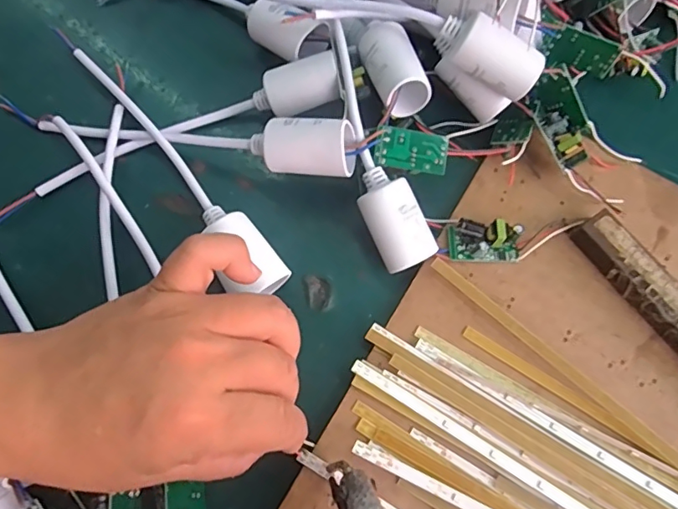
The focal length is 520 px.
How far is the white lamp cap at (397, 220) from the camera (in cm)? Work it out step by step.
Endpoints: (371, 169), (415, 265)
Real span ≈ 5.5 cm
Span in the image = sqrt((415 - 371)^2 + (265 - 169)^2) = 106 px
Distance = focal length * real span / span in the image = 520 * 5.5 / 106 = 27.0 cm
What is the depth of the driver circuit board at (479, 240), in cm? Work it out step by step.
Endpoints: (445, 229), (522, 231)
Real span ≈ 4.1 cm
Span in the image = sqrt((522 - 445)^2 + (231 - 229)^2) = 77 px
Distance = focal length * real span / span in the image = 520 * 4.1 / 77 = 27.7 cm
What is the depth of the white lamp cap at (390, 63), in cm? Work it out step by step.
Endpoints: (371, 21), (415, 114)
Real span ≈ 5.3 cm
Span in the image = sqrt((415 - 371)^2 + (114 - 21)^2) = 103 px
Distance = focal length * real span / span in the image = 520 * 5.3 / 103 = 26.8 cm
